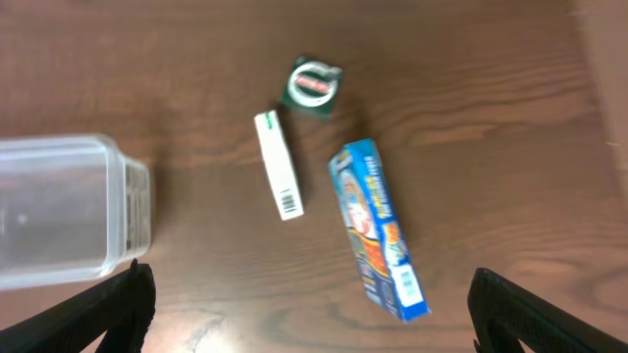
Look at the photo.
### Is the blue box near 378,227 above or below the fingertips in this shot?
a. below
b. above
b

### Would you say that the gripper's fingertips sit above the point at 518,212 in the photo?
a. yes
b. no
b

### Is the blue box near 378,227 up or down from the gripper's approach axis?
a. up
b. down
b

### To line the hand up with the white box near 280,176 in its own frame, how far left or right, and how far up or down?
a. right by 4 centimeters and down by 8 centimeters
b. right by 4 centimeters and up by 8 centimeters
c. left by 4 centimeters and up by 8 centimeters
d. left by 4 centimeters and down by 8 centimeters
d

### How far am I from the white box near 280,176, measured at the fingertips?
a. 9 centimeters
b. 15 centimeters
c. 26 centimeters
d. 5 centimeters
c

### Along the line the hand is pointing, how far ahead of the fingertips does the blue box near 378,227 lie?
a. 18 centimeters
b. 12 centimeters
a

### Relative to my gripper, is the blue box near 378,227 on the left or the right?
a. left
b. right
b

